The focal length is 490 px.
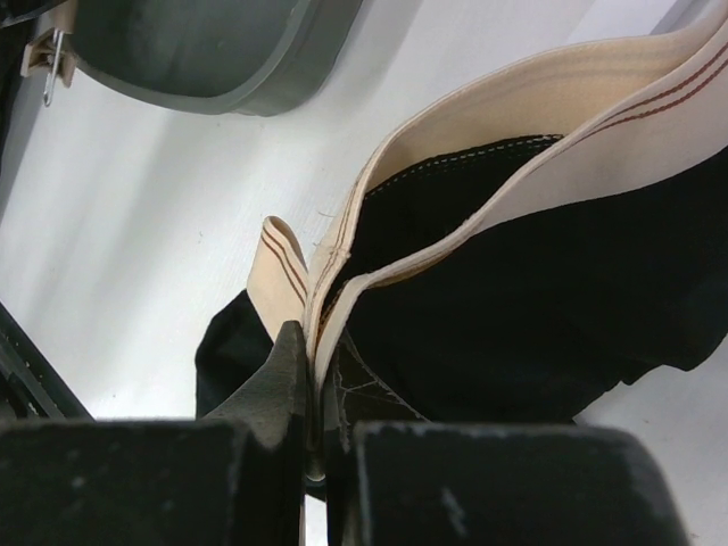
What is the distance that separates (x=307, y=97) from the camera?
0.310 meters

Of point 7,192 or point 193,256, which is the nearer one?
point 193,256

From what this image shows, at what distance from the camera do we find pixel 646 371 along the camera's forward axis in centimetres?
21.8

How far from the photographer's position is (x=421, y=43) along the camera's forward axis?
0.929 feet

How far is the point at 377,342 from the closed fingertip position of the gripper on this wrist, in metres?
0.081

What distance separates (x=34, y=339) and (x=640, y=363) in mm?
494

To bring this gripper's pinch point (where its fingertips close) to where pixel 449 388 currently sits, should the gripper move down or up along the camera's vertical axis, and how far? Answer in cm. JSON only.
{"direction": "down", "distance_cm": 3.5}

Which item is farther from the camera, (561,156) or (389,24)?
(389,24)

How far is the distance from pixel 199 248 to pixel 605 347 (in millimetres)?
267

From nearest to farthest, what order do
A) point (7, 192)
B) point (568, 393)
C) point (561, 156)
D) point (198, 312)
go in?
point (561, 156) → point (568, 393) → point (198, 312) → point (7, 192)

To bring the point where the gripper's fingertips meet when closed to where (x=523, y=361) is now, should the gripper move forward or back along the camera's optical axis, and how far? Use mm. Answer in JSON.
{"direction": "forward", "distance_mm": 69}

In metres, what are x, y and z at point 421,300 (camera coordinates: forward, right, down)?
(0.221, 0.025, 0.012)

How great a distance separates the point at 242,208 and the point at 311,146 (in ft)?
0.217

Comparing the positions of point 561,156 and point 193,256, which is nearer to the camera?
point 561,156

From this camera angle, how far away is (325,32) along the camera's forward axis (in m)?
0.279

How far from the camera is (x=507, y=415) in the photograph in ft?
0.736

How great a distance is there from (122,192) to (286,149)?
0.569 feet

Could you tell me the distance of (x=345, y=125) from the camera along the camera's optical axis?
303 mm

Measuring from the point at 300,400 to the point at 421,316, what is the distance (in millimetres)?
142

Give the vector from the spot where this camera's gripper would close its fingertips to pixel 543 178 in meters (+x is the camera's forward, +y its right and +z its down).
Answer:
(0.005, 0.069, -0.046)

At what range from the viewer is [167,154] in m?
0.378

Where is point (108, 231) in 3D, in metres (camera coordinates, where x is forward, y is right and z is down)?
(0.407, -0.221, -0.036)

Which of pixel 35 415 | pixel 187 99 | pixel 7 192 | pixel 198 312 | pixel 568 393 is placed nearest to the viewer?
pixel 568 393

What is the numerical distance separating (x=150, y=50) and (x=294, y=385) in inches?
15.62

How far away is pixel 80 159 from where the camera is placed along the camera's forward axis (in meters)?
0.436

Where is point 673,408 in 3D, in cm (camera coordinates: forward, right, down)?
(21.5, 12.9, 5.7)

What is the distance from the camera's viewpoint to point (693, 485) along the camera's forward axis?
0.210 m
